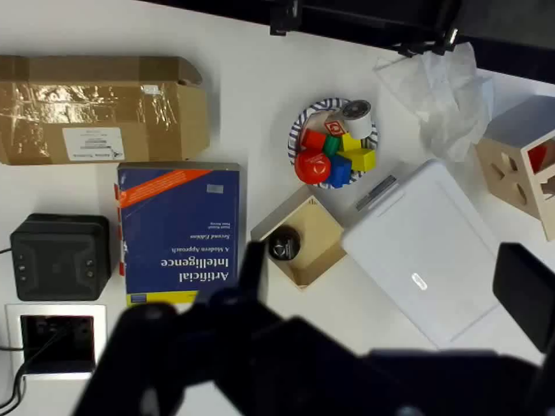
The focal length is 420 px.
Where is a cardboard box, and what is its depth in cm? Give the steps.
Location: (96, 115)
Endpoints: (85, 163), (86, 55)
Apparent size = sqrt((86 - 85)^2 + (163 - 55)^2) = 108 px
True size: about 15.4 cm
Depth = focal length * true size / apparent size = 420 * 15.4 / 108 = 59.9 cm
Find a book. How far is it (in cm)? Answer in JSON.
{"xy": [179, 231], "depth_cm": 69.5}
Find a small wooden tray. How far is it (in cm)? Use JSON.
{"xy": [321, 233], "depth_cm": 78.2}
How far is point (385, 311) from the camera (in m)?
0.875
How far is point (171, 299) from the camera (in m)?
0.732
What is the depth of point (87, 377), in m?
0.785
